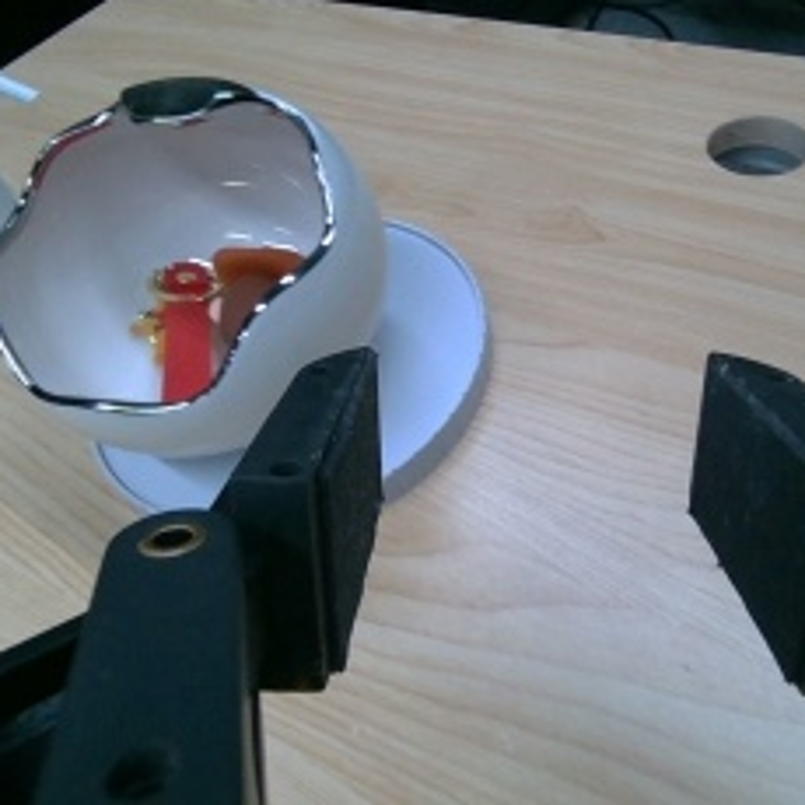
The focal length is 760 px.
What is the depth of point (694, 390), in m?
0.288
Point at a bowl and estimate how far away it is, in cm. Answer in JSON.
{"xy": [183, 267], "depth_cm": 31.8}
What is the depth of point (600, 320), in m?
0.318
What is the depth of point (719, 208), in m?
0.349
